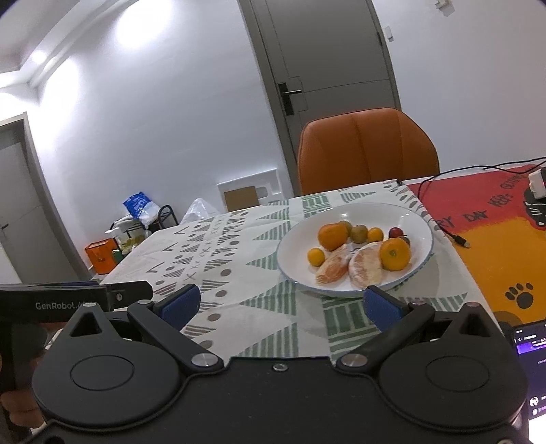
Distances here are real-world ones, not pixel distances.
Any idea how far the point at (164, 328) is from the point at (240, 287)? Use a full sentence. The point at (240, 287) lies at a distance from the point at (164, 328) of about 0.9 ft.
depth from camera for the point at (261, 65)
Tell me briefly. The depth of the point at (261, 65) is 4.8 ft.
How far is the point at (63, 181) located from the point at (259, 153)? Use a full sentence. The vector from the point at (63, 181) to the point at (259, 153) has a length of 7.1 ft.
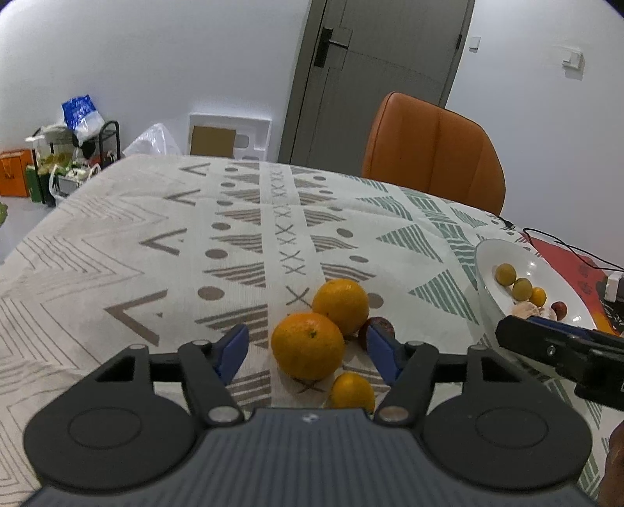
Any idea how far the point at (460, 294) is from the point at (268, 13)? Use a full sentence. The point at (268, 13) lies at a distance from the point at (460, 294) of about 5.1 ft.
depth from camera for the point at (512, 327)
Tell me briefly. The depth of the point at (512, 327) is 0.4 ft.
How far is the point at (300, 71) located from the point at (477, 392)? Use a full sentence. The vector from the point at (300, 71) to the point at (477, 392) has a length of 5.2 ft.
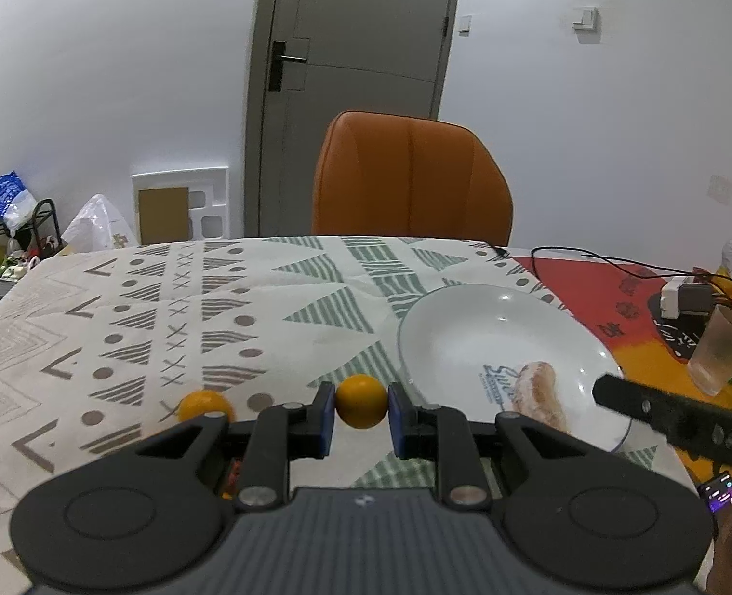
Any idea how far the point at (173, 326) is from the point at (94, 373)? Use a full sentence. The point at (94, 373) lies at a distance from the point at (173, 326) of about 0.3 ft.
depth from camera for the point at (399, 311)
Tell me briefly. The depth of the point at (399, 311) is 1.1 ft.
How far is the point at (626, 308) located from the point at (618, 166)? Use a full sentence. The vector from the point at (626, 308) to the point at (618, 166) has a length of 1.7 ft.
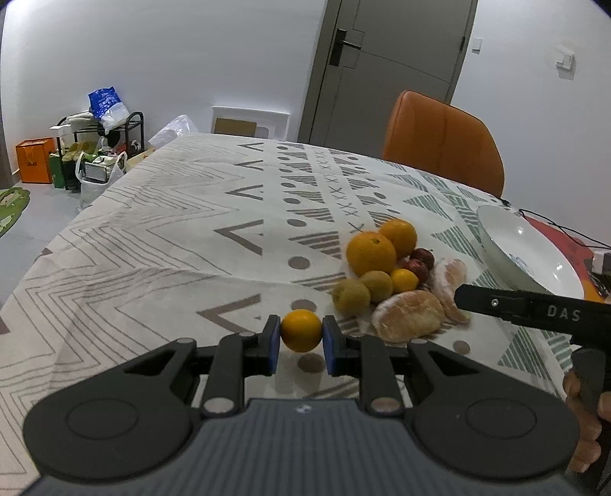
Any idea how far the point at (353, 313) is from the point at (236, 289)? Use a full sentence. The point at (236, 289) lies at a distance from the point at (353, 313) of about 0.3 ft.
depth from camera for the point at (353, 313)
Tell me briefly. The depth of the point at (353, 313) is 0.7 ft.
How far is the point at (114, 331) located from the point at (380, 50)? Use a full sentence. The vector from the point at (114, 331) to the point at (380, 50) has a length of 5.7 ft.
